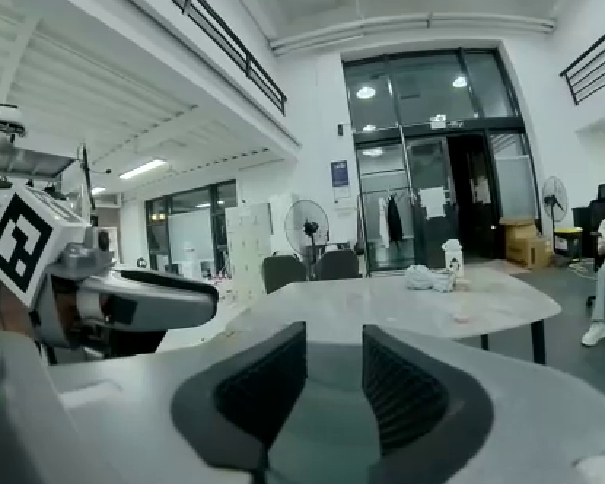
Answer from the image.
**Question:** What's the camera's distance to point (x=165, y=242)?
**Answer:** 5.17m

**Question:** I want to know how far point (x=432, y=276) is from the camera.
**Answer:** 0.82m

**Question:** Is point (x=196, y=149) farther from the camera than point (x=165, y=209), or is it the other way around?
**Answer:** point (x=165, y=209)

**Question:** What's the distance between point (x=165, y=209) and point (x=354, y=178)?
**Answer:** 4.58m

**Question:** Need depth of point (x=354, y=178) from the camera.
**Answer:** 3.53m

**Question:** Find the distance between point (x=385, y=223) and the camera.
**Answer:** 3.26m

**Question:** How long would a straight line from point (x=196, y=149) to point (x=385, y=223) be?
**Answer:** 3.41m

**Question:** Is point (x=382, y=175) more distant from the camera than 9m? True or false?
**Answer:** false

